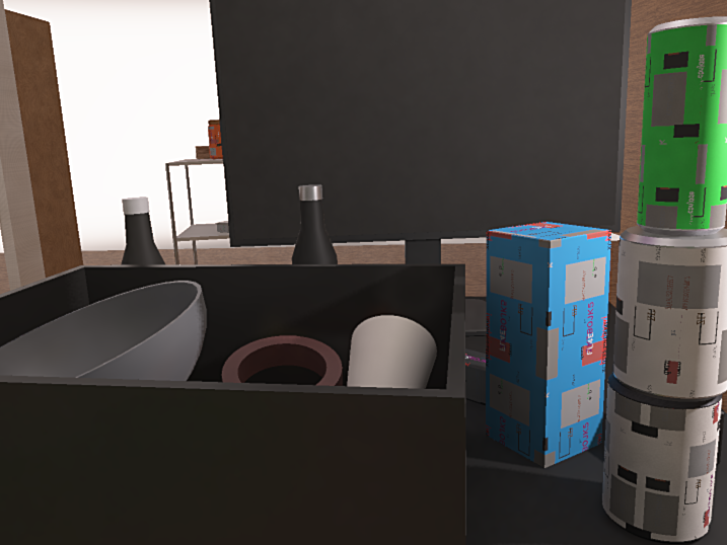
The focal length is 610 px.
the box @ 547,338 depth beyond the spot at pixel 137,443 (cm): 19
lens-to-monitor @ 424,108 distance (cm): 90
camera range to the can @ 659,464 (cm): 43
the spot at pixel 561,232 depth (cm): 53
